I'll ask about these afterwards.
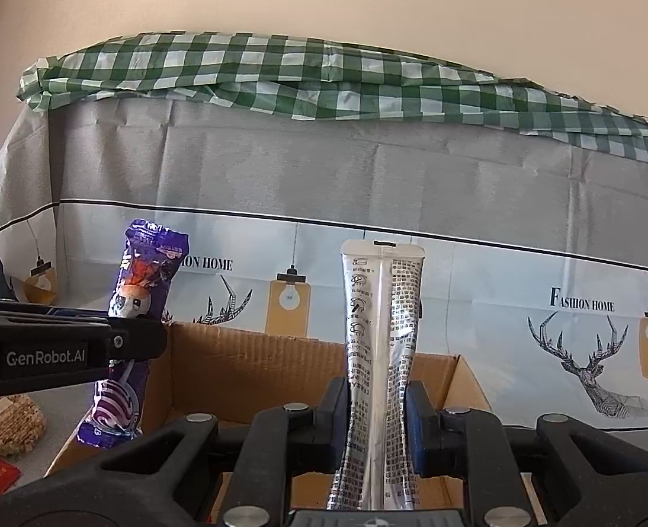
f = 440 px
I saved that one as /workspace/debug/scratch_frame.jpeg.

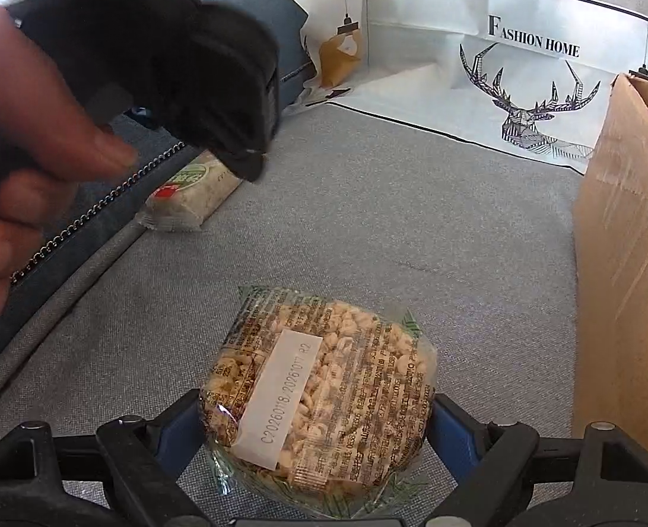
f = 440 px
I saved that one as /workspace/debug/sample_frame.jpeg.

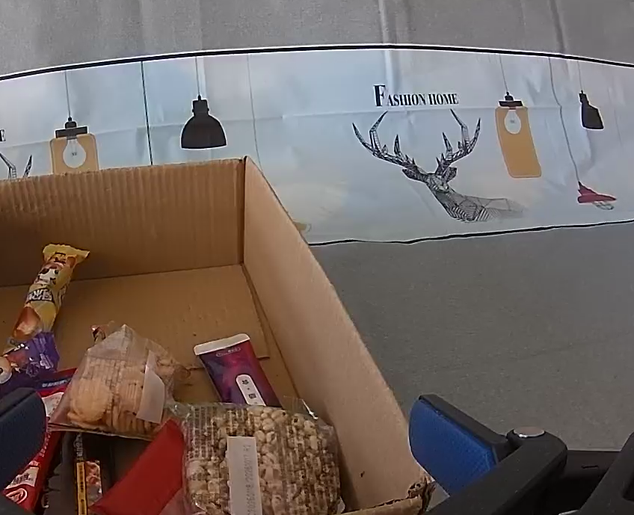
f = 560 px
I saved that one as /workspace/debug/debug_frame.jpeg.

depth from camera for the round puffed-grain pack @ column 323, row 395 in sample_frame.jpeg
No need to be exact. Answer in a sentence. The round puffed-grain pack @ column 323, row 395 in sample_frame.jpeg sits about 12 cm away.
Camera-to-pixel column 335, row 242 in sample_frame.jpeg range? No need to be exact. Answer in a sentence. Its depth is about 30 cm.
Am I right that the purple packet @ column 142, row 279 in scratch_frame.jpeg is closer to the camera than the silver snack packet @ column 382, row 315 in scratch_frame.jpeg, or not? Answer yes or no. No
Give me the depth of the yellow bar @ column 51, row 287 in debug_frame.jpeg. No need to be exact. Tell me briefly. Approximately 40 cm.
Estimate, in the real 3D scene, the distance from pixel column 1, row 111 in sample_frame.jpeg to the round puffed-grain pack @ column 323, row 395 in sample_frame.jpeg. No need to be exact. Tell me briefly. Best guess: 12 cm.
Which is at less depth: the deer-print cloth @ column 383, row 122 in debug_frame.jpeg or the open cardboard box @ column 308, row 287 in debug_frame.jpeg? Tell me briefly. Looks like the open cardboard box.
